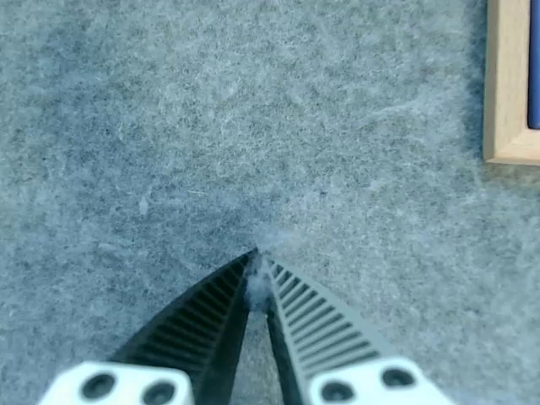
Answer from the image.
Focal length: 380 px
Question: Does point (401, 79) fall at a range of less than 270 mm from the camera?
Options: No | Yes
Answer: Yes

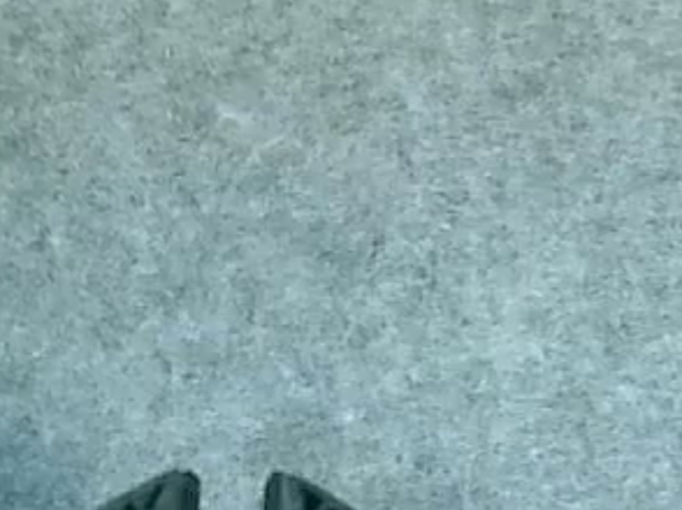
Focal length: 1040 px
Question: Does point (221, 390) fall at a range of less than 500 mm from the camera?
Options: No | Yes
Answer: Yes

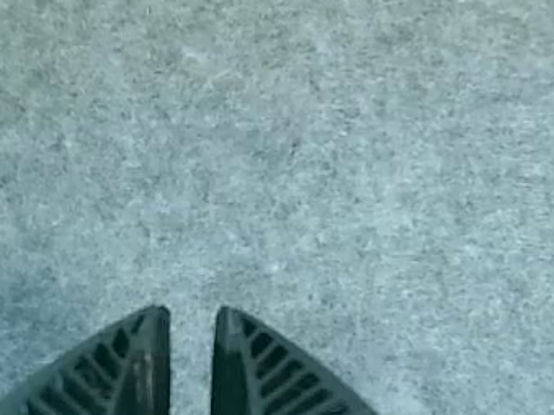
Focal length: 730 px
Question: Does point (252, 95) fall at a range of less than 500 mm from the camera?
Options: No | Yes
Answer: Yes

